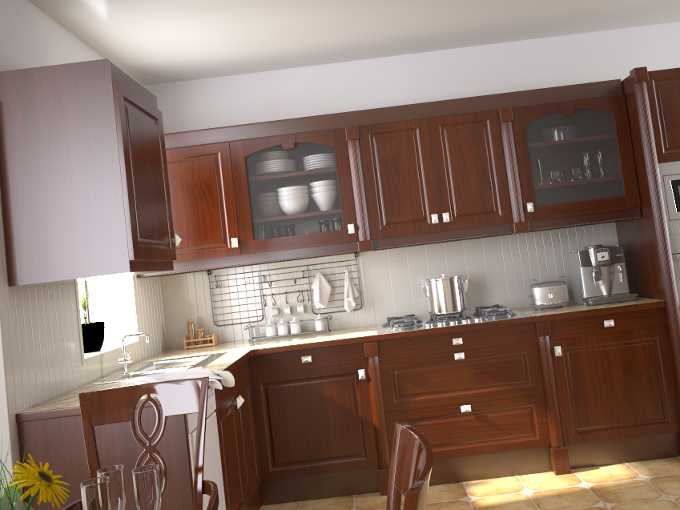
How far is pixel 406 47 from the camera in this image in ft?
13.7

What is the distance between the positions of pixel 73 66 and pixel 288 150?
149cm

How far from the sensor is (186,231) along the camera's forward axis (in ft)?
12.8

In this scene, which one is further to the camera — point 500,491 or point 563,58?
point 563,58

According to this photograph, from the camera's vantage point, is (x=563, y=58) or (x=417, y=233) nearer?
(x=417, y=233)

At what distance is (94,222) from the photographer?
2559 mm

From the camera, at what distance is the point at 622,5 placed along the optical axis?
12.5 ft

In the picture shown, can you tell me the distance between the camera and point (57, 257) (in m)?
2.57

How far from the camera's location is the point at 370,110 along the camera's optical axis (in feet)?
12.8

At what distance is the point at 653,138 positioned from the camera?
361 cm

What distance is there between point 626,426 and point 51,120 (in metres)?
3.08

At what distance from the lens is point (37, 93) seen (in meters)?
2.57

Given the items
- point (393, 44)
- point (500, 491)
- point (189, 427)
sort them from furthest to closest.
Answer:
point (393, 44)
point (500, 491)
point (189, 427)

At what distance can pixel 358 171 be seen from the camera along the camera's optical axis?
3.84 metres

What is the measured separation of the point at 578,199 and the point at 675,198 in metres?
0.49

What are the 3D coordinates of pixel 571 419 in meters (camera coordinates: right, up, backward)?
(1.20, -0.85, -3.69)

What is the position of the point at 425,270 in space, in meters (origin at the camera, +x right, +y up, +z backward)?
(0.52, -0.09, -4.30)

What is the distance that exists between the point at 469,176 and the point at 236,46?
1.46 m

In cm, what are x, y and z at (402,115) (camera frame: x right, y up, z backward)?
(35, 77, -388)

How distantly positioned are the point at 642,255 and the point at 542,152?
0.81 meters

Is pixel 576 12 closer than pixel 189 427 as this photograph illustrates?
No

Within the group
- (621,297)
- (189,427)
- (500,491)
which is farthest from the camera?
(621,297)

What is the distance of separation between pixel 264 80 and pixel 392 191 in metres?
1.17
